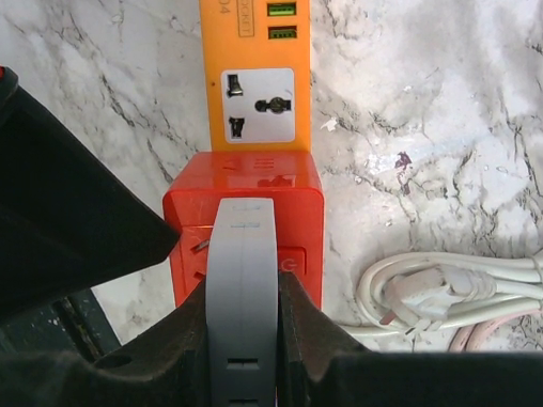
(1) Let me know the depth of point <63, 306>. [meters]
Solution: Approx. 0.280 m
(2) Quick check: how far is point <260, 118> from point <370, 94>? [meters]
Solution: Approx. 0.066 m
(3) What's the z-distance of point <370, 94> from the camera? [meters]
Solution: Approx. 0.226 m
